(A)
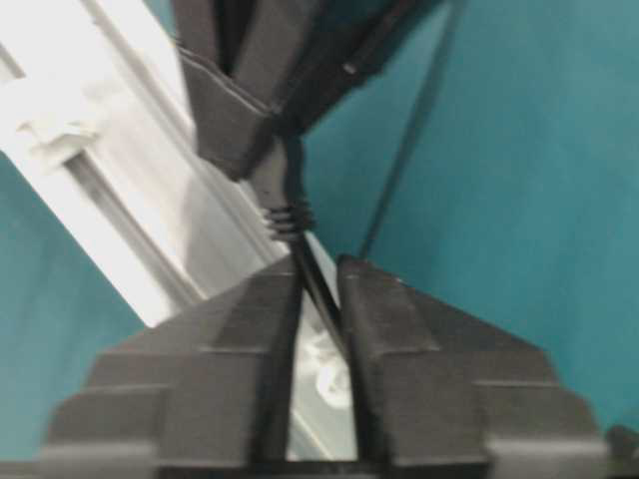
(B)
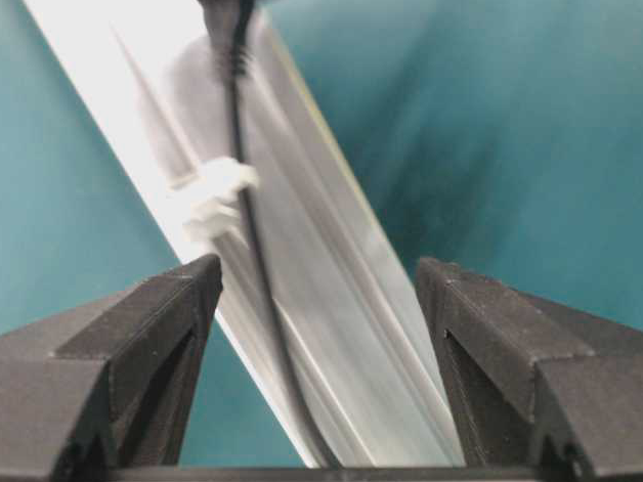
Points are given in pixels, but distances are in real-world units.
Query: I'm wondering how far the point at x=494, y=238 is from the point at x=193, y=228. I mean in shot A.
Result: The direct distance between the point at x=193, y=228 and the point at x=494, y=238 works out to 0.126 m.
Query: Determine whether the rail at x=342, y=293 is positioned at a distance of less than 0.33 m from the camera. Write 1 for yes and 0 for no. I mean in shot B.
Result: 1
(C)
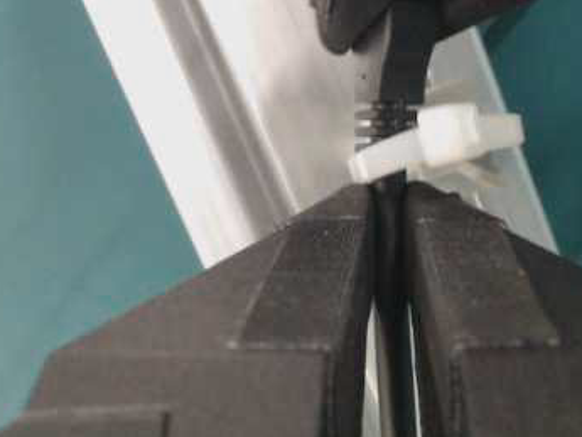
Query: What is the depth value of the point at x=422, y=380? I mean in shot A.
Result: Measured from the camera, the point at x=422, y=380 is 0.083 m away.
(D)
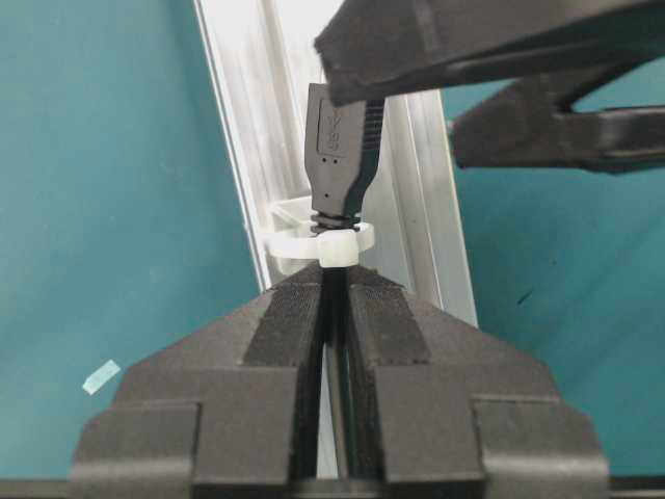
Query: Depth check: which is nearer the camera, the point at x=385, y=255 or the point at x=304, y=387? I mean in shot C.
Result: From the camera's viewpoint, the closer of the point at x=385, y=255 and the point at x=304, y=387 is the point at x=304, y=387.
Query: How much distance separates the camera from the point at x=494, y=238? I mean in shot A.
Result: Relative to the camera, the point at x=494, y=238 sits at a depth of 0.265 m.
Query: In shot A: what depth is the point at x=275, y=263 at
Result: From the lens, the point at x=275, y=263 is about 0.141 m away.
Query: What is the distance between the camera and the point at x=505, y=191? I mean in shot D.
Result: From the lens, the point at x=505, y=191 is about 0.226 m away.
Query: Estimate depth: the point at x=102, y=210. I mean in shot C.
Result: Measured from the camera, the point at x=102, y=210 is 0.219 m away.
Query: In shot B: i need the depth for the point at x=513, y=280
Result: From the lens, the point at x=513, y=280 is about 0.255 m away.
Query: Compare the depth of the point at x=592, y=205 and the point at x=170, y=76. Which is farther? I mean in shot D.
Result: Comparing the point at x=170, y=76 and the point at x=592, y=205, the more distant object is the point at x=592, y=205.
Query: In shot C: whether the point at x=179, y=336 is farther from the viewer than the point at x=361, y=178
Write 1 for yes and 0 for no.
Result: 0
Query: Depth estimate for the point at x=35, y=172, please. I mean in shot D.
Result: The distance from the camera to the point at x=35, y=172 is 0.193 m.
